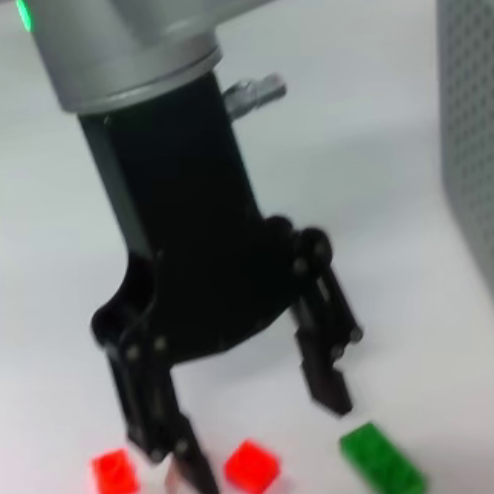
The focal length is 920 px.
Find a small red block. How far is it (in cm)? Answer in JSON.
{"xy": [253, 468], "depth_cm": 35.1}
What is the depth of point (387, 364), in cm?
38.2
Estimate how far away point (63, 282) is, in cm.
46.1
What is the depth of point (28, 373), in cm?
41.8
